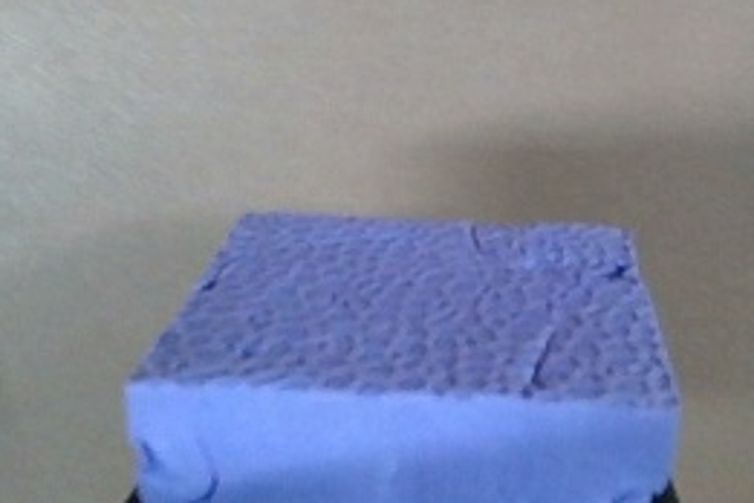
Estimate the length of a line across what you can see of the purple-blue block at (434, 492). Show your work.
Actual span ≈ 5.7 cm
Opposite edges: (140, 492), (654, 492)
Span in pixels = 654 - 140 = 514 px
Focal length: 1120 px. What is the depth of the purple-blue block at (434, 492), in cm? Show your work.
Distance from the camera = focal length · actual span / span in pixels = 1120 · 5.7 / 514 = 12.4 cm
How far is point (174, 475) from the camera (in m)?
0.124
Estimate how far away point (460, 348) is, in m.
0.131
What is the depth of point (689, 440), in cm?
25.1
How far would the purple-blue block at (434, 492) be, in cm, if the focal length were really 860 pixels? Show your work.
Distance from the camera = focal length · actual span / span in pixels = 860 · 5.7 / 514 = 9.5 cm
